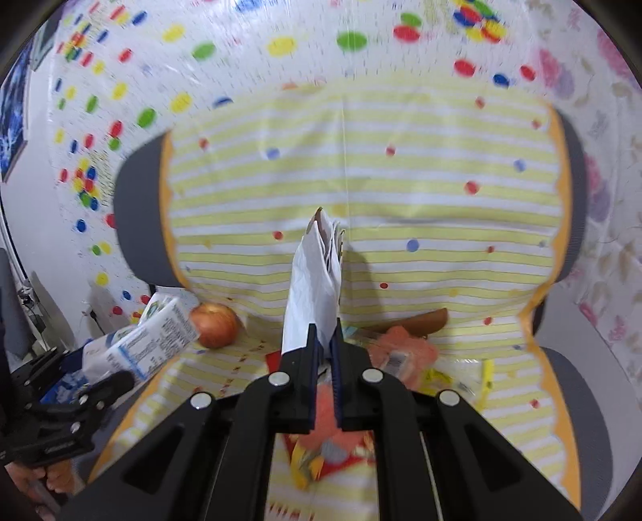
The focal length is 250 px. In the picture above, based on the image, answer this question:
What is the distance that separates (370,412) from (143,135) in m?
0.60

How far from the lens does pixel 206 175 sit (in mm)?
284

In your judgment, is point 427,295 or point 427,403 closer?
point 427,403

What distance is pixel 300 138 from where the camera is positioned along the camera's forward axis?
0.799 feet

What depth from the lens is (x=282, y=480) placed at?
0.558 feet

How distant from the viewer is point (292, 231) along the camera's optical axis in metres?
0.28

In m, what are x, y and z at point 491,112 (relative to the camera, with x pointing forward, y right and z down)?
(0.196, 0.204, -0.189)

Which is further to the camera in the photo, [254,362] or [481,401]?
[254,362]

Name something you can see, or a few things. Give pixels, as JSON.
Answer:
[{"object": "flattened white wrapper", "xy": [315, 289]}]

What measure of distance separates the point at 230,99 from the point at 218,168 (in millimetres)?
198

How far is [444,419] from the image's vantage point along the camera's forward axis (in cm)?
5.1

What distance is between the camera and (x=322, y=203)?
0.26 m

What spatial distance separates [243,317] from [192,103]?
41.4 centimetres

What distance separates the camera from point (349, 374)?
0.264 feet

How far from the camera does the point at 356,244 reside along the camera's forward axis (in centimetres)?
27.3

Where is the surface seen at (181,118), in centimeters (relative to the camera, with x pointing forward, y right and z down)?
(35.9, -27.2, -29.7)

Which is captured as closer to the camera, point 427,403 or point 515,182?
point 427,403

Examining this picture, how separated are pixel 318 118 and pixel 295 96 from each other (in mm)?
49
